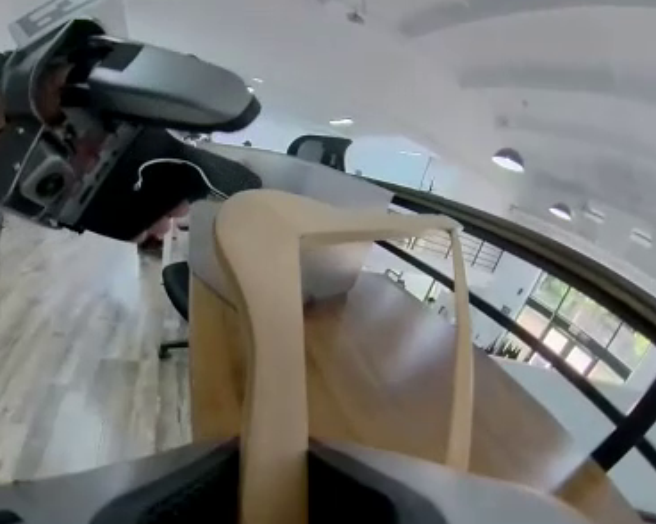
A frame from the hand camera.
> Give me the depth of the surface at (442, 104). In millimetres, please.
Approximately 4583 mm.
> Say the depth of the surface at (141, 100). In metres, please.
Approximately 0.091 m.
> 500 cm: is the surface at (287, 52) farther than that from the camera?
No.
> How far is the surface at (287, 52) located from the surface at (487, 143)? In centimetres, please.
Approximately 428.0 cm.
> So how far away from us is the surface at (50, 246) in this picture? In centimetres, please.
Approximately 162.6 cm.
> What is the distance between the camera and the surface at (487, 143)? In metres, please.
Approximately 5.304 m.
